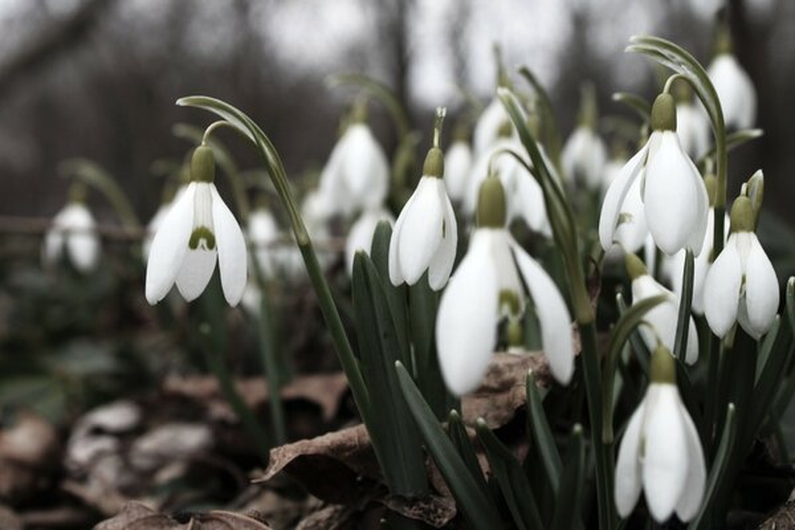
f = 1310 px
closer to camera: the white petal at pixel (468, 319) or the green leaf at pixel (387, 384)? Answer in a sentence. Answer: That's the white petal.
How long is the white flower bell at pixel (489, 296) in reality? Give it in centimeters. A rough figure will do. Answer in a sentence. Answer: It measures roughly 3 centimeters.
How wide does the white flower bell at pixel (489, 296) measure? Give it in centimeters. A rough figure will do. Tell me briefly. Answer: Roughly 2 centimeters.
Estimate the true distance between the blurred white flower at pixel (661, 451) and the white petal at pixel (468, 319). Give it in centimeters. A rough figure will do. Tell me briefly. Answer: 3 centimeters
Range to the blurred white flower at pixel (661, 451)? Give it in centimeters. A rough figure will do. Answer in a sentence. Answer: The depth is 19 centimeters.
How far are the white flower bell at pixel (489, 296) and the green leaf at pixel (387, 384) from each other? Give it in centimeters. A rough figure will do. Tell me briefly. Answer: ~6 centimeters
